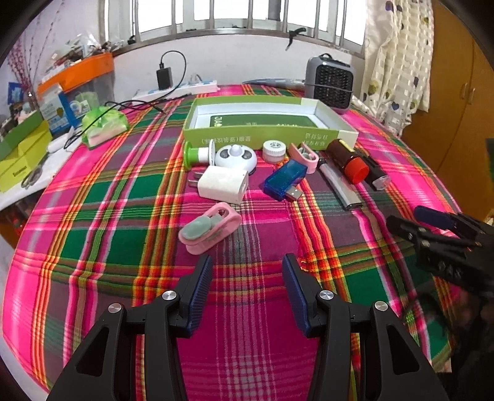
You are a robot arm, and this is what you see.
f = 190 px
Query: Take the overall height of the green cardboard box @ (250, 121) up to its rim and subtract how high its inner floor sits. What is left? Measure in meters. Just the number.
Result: 0.033
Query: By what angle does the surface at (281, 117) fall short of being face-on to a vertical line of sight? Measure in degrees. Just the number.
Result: 2
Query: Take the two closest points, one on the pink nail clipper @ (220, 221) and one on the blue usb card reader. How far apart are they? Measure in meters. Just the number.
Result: 0.042
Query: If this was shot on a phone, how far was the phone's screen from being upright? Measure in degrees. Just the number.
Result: 46
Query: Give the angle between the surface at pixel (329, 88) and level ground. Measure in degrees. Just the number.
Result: 84
